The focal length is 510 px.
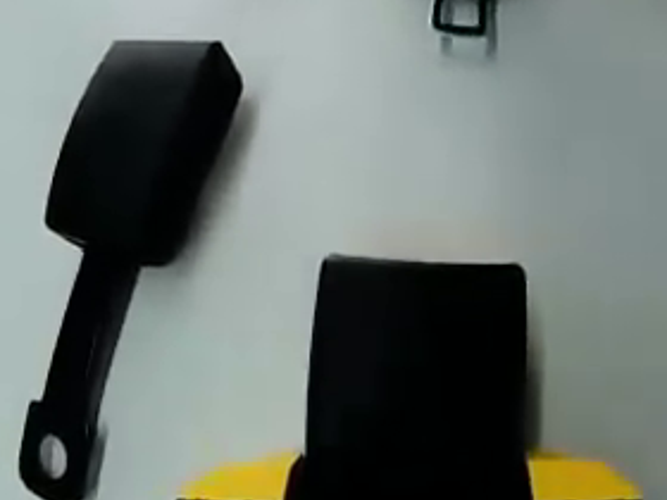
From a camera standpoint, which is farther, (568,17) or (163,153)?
(568,17)

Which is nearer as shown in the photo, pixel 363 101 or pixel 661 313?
pixel 661 313

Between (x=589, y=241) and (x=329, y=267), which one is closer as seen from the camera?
(x=329, y=267)

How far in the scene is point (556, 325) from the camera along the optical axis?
13.5 cm

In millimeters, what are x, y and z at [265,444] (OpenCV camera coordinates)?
(-20, 55, 135)

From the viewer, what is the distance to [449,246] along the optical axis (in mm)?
149

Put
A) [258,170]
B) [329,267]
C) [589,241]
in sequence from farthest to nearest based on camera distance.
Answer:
[258,170] > [589,241] > [329,267]

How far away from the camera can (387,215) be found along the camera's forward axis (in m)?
0.15

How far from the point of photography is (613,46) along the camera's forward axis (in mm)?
169

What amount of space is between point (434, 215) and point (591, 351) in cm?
6.3

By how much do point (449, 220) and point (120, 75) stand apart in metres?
0.12

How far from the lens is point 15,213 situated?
7.03 inches

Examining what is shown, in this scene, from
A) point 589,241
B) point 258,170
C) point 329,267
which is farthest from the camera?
point 258,170

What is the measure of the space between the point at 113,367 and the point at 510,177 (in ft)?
0.47

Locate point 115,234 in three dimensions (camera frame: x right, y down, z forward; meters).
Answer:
(-0.066, -0.004, 0.142)

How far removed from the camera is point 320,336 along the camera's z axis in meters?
0.11

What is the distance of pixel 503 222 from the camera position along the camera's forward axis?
0.15 meters

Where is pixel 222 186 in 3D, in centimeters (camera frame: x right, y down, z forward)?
(-3.8, -2.1, 16.7)

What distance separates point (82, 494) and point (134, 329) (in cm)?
5.7

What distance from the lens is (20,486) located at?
13.7cm

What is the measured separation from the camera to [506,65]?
17.1cm

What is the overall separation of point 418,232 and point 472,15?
98 millimetres

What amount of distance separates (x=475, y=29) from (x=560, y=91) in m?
0.04
